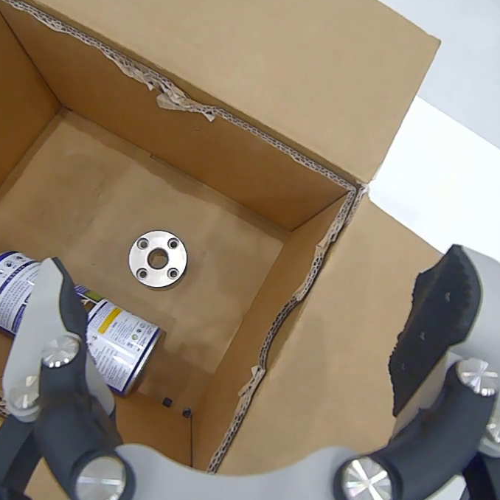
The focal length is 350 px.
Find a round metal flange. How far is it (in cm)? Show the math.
Pixel: (158, 254)
Edges: (128, 259), (186, 259)
Apparent span = 186 - 128 = 58 px
Real span ~ 5.7 cm
Depth = focal length * real span / apparent span = 350 * 5.7 / 58 = 34.4 cm
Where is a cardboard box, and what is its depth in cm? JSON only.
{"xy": [148, 62], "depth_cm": 23.9}
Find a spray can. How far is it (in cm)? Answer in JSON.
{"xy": [122, 341], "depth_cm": 29.7}
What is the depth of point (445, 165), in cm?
44.2
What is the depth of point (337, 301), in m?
0.232
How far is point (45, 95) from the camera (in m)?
0.352
